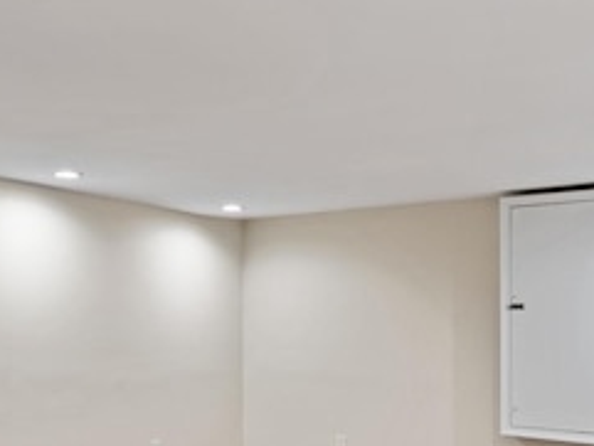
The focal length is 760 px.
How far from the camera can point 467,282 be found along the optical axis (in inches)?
211

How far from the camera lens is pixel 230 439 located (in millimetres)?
5951

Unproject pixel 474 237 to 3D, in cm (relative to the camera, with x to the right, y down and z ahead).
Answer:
(114, 13, 536)

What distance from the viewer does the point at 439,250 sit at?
5.47m

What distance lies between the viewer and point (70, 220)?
4.62 meters

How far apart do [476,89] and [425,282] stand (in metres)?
2.85

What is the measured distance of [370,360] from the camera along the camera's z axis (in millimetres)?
5624

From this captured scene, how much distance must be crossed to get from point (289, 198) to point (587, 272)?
1834mm

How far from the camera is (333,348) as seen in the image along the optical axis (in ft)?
19.0

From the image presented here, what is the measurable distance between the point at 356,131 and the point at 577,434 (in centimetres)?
261

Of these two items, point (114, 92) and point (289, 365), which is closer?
point (114, 92)

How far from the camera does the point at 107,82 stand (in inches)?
99.5

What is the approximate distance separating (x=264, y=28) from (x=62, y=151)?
173 cm

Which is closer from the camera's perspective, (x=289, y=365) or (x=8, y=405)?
(x=8, y=405)

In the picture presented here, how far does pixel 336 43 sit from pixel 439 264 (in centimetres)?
340

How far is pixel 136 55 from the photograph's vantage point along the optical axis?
2.29 meters

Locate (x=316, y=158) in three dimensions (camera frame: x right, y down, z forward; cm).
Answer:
(7, -30, 389)

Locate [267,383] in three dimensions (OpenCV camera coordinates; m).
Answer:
(-0.25, 1.30, 6.04)

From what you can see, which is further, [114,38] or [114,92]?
[114,92]

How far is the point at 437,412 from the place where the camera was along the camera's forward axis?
5357 millimetres

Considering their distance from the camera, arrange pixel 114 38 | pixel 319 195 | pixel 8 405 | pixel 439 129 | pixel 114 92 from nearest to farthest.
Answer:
1. pixel 114 38
2. pixel 114 92
3. pixel 439 129
4. pixel 8 405
5. pixel 319 195

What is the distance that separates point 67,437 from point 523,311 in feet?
9.68

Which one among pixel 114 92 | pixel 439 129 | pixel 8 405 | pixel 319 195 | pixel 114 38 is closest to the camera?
pixel 114 38
